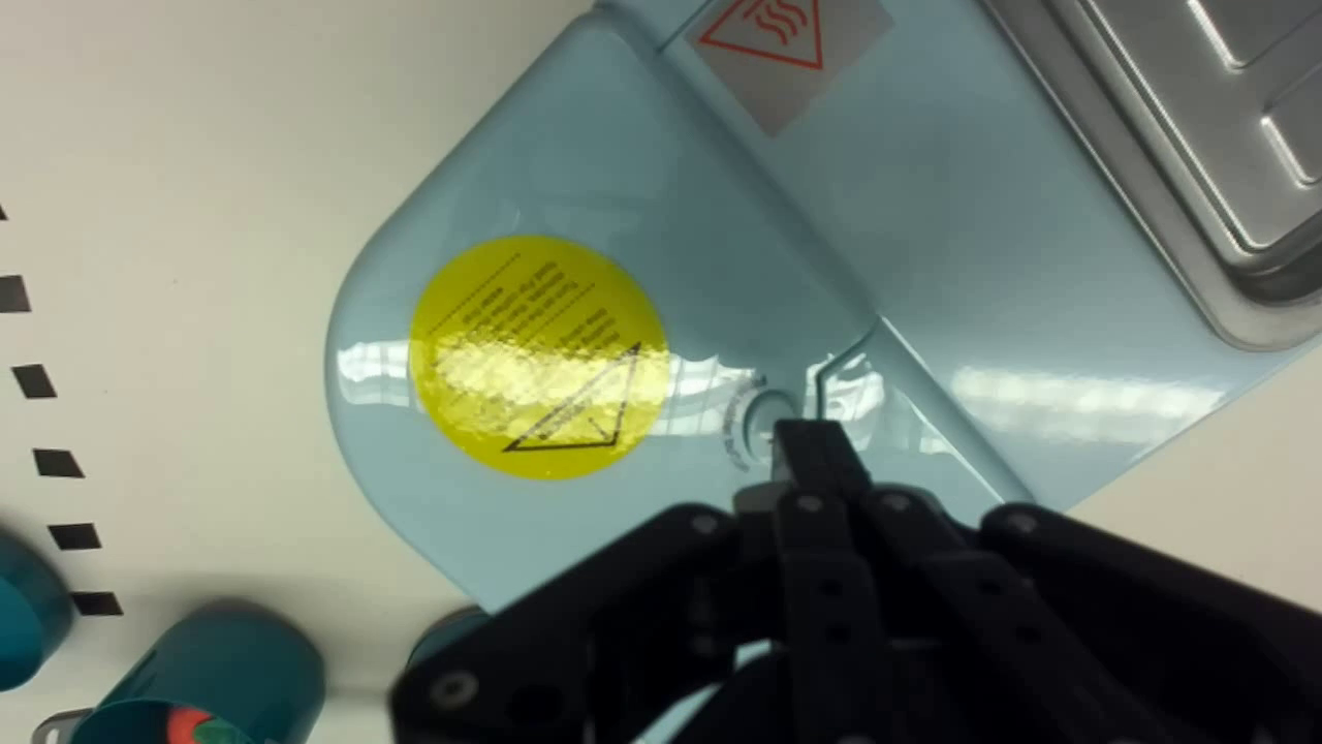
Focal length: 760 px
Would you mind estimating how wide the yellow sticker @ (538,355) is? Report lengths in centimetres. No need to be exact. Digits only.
7
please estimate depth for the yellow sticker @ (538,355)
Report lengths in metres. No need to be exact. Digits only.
0.19
